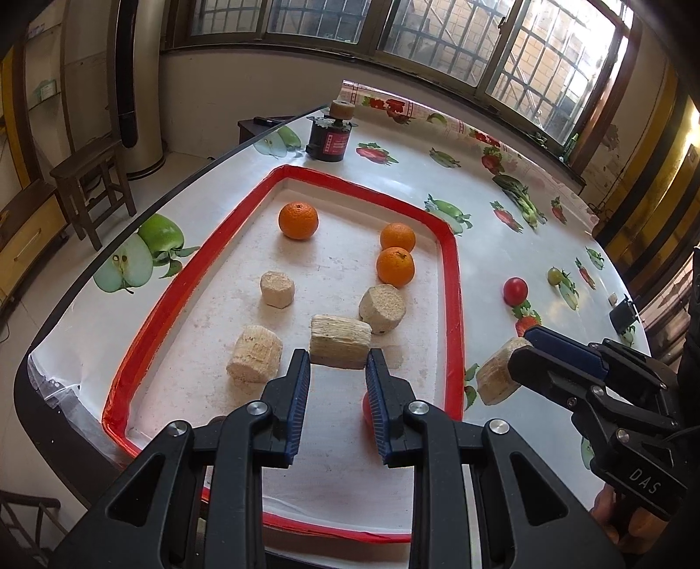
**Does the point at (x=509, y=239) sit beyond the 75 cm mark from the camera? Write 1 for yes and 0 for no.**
0

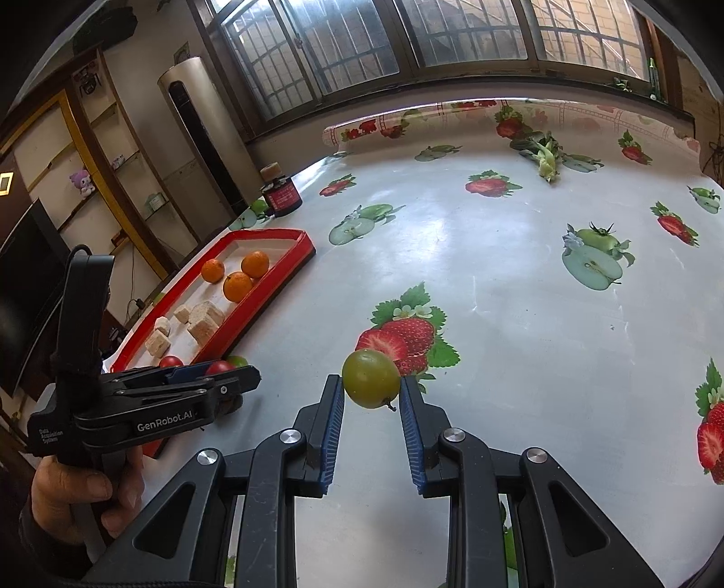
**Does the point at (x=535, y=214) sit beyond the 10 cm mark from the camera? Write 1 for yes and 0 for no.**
1

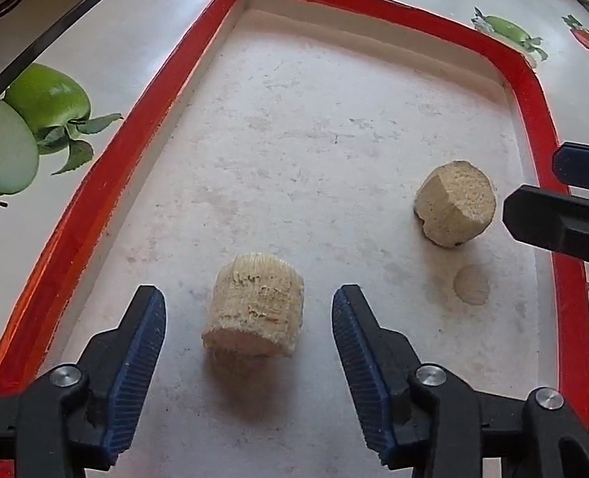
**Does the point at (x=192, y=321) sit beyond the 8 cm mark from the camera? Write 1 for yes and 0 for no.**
1

